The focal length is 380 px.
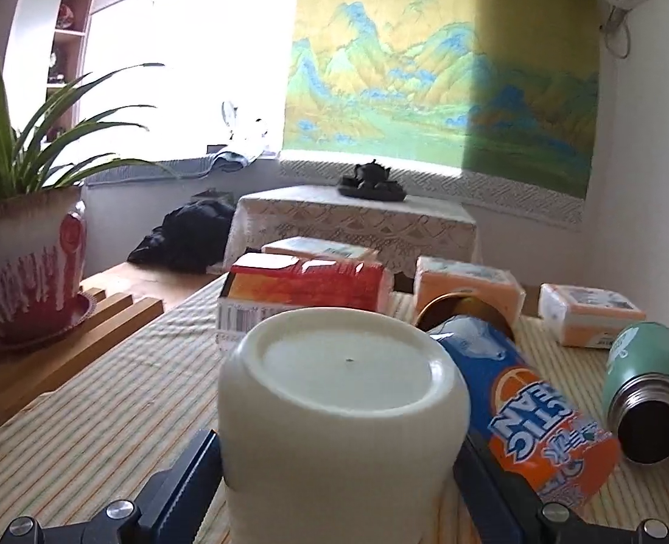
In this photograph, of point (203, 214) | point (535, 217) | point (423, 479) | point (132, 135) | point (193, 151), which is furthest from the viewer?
point (132, 135)

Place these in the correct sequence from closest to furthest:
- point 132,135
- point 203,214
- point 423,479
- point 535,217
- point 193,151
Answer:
1. point 423,479
2. point 203,214
3. point 535,217
4. point 193,151
5. point 132,135

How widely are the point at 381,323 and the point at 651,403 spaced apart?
0.18 metres

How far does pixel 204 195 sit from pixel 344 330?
1.82 m

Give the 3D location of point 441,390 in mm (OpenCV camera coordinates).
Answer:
(26, 28, 86)

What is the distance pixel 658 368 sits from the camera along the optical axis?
6.47 inches

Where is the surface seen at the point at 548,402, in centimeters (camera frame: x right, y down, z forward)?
(9.4, 5.3, 13.6)

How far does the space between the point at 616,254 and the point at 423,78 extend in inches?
44.76

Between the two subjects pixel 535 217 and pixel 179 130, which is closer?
pixel 535 217

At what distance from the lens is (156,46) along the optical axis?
2.42 meters

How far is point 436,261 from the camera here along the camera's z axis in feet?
1.35

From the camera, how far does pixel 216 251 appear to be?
1.38m

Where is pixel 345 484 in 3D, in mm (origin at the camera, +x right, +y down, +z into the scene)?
(2, 45, 72)

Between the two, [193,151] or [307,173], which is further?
[193,151]

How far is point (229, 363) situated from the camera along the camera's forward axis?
0.09 meters

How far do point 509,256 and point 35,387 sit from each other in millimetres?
1791

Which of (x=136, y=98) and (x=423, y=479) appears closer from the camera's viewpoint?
(x=423, y=479)

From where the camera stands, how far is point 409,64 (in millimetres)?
1513

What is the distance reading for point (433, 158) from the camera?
1620 millimetres

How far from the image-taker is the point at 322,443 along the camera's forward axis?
0.07 m

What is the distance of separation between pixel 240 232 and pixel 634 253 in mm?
1461

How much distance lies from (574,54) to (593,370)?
5.726ft

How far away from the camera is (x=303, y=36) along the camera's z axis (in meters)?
1.57
